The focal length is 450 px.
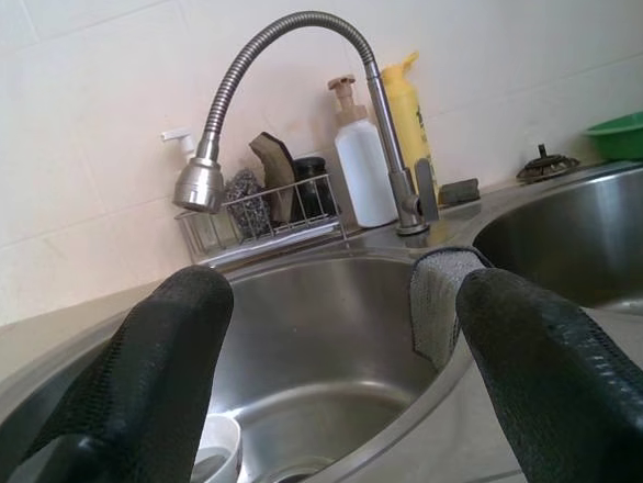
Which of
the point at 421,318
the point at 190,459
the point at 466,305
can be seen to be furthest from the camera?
the point at 421,318

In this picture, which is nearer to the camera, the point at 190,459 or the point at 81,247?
the point at 190,459

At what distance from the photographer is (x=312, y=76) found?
58.6 centimetres

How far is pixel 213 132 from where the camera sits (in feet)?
1.268

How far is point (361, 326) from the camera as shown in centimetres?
50.3

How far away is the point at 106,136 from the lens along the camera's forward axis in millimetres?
600

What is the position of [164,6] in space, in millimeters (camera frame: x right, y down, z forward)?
(-202, -303, 568)

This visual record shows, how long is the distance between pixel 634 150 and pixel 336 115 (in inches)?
13.86

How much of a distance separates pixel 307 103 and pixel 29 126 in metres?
0.377

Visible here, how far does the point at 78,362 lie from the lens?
1.433ft

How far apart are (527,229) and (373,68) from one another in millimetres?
247

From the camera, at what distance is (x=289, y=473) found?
46.3 centimetres

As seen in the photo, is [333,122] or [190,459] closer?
[190,459]

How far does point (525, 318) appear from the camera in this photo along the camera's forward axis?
7.7 cm

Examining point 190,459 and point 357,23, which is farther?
point 357,23

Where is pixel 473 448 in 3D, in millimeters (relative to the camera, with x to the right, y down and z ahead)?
(59, 80, 173)

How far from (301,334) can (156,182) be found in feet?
0.953

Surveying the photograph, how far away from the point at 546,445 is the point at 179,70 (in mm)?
616

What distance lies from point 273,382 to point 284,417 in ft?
0.140

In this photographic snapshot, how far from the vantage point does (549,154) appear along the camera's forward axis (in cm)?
61.3

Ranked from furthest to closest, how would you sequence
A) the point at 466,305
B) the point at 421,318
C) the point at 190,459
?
the point at 421,318 > the point at 466,305 > the point at 190,459

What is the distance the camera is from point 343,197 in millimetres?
578

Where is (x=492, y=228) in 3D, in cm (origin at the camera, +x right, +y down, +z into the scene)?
(18.2, -1.3, 47.8)
